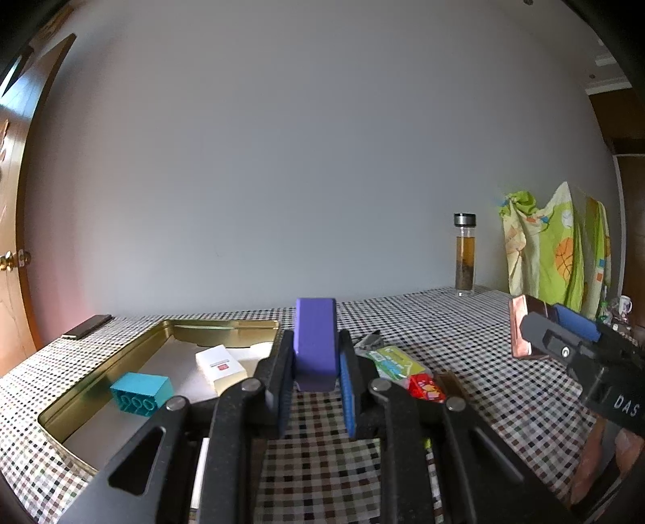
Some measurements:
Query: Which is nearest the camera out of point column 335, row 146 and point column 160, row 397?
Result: Point column 160, row 397.
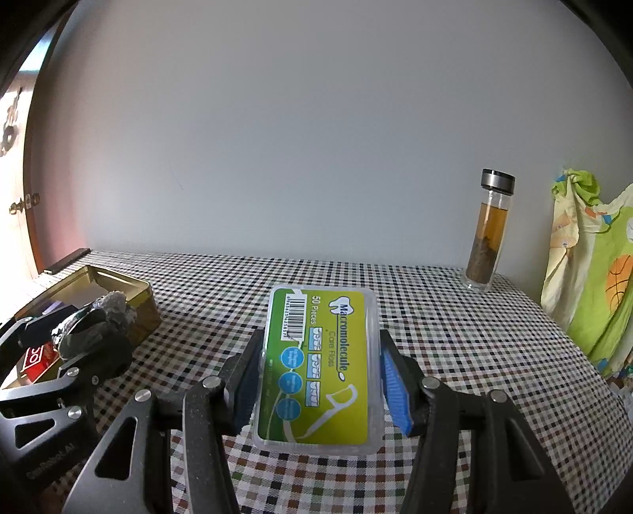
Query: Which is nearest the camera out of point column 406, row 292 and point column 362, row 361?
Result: Point column 362, row 361.
